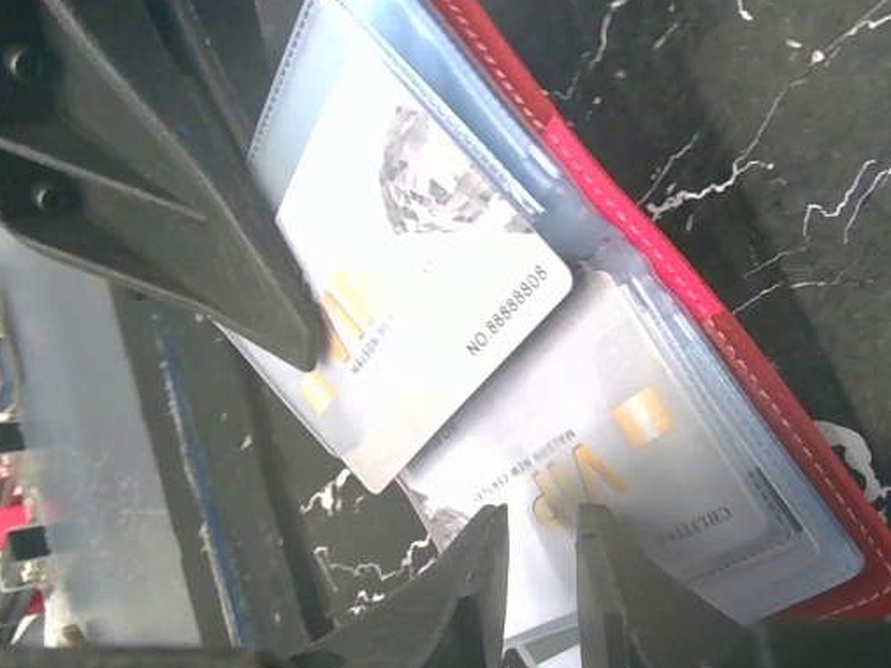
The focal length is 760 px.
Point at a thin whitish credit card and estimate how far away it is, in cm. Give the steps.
Pixel: (438, 280)
Edges: (288, 187), (482, 381)
Size in the image = √((482 - 288)² + (381 - 187)²) = 274 px
True size ≈ 5.4 cm
Depth = focal length × true size / size in the image = 760 × 5.4 / 274 = 15.0 cm
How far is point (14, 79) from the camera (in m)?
0.152
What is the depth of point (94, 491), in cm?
54.4
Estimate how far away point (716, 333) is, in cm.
13.1
